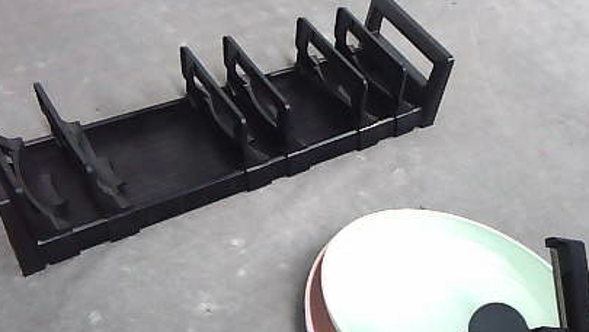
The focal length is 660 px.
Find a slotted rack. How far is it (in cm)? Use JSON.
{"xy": [197, 140], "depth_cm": 59.3}
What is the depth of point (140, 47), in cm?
67.1
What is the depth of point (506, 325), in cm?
27.7
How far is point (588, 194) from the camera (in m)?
0.639
